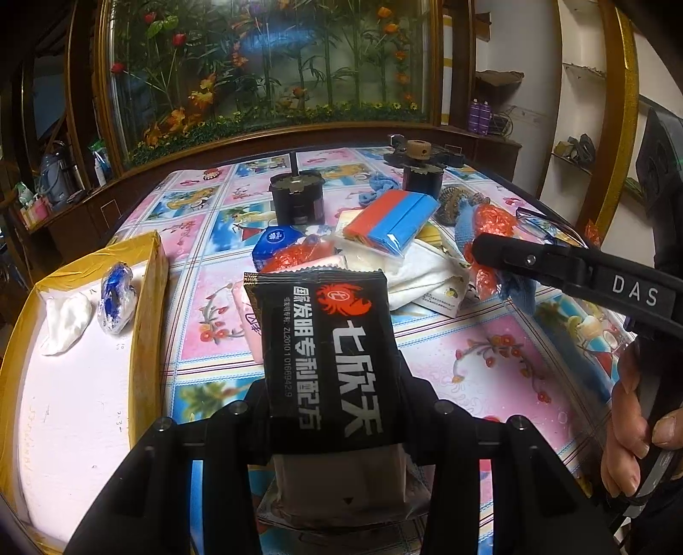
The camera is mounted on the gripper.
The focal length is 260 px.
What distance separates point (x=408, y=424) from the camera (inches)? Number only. 3.0
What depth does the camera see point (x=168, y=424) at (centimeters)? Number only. 6.4
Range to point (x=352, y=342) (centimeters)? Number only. 9.8
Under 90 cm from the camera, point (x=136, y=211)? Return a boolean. True
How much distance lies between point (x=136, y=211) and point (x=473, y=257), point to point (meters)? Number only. 0.548
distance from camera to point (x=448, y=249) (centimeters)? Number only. 27.2
